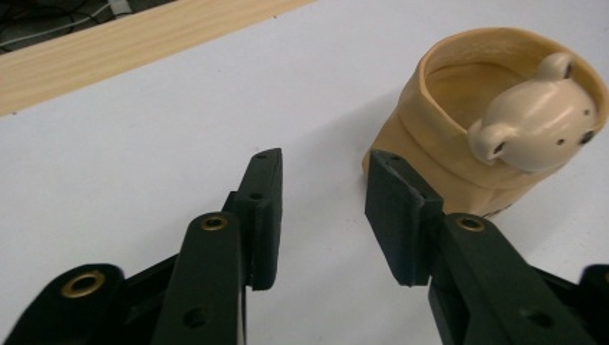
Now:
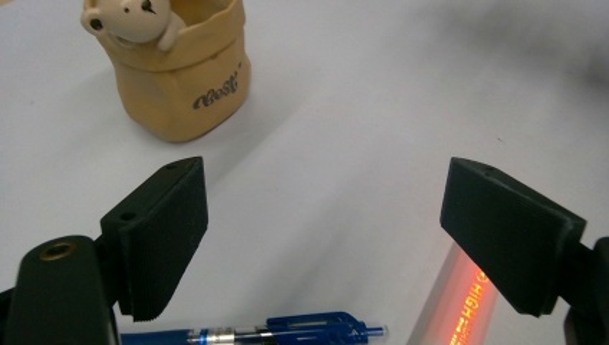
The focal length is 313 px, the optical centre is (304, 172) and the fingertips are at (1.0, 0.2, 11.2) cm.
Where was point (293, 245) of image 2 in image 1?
out of view
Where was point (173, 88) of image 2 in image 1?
[483, 201]
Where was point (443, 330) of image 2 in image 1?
out of view
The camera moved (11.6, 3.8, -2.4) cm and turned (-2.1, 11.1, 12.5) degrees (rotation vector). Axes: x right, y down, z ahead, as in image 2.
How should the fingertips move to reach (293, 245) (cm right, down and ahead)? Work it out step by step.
Same point in image 1: out of view, so can't triangulate
Estimated depth ≈ 17.9 cm
Right of the camera = (x - centre x) · depth / focal length = (293 - 304) · 17.9 / 313 = -0.6 cm
Down from the camera = (y - centre y) · depth / focal length = (245 - 172) · 17.9 / 313 = 4.2 cm
Offset = (right, down, depth) - fingertips = (-0.6, 4.2, 17.9) - (1.0, 0.2, 11.2) = (-1.6, 4.0, 6.7) cm
If I closed now, would that point be between the fingertips? no
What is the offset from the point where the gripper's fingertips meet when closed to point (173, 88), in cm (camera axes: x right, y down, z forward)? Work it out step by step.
Same point in image 1: (483, 201)
Lens distortion: small
Corrected for the turn = (483, 201) rotated by (2.1, -11.1, -12.5) degrees = (411, 158)
Disparity in x = 411 - 173 = 238 px
Pixels from centre = 411 - 304 = 107 px
Depth = (focal length · move right - pixels from centre · move ahead) / disparity = (313 · 11.6 - 107 · (-2.4)) / 238 = (3630.8 - (-256.8)) / 238 = 3887.6 / 238 = 16.3 cm
Right of the camera = (x - centre x) · depth / focal length = (173 - 304) · 16.3 / 313 = -6.8 cm
Down from the camera = (y - centre y) · depth / focal length = (88 - 172) · 16.3 / 313 = -4.4 cm
Offset = (right, down, depth) - fingertips = (-6.8, -4.4, 16.3) - (1.0, 0.2, 11.2) = (-7.8, -4.6, 5.1) cm
If I closed now, would that point be between the fingertips? no
